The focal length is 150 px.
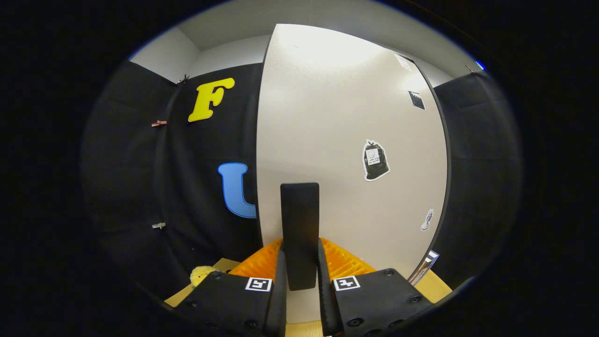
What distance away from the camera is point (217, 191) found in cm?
65.6

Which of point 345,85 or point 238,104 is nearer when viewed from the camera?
point 345,85

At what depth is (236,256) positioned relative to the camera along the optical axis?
0.651 metres

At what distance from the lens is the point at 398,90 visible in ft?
0.603

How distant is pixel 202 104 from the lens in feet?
2.097

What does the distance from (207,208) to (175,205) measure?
243mm

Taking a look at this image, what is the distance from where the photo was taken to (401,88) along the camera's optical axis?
0.184 m

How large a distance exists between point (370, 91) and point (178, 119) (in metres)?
0.992

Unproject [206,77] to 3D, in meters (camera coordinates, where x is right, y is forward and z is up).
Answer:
(-0.617, 0.627, 0.710)

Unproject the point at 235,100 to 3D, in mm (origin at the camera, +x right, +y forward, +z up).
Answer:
(-348, 645, 437)

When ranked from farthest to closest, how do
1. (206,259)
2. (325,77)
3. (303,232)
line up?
(206,259) > (325,77) > (303,232)

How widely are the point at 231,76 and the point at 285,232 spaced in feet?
3.118

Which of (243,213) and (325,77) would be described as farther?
(243,213)

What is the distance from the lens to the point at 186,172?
639 mm

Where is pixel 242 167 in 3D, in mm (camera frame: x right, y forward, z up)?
(-281, 665, 38)

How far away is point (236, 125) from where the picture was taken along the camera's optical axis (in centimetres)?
65.5

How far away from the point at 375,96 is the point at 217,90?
2.788 feet

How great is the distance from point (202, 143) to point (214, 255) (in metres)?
0.704

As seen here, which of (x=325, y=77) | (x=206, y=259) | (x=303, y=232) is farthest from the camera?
(x=206, y=259)

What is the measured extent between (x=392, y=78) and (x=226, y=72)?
0.922 m

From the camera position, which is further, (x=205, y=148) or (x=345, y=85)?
(x=205, y=148)

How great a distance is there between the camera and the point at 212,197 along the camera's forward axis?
2.137ft

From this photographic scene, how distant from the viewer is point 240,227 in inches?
25.75
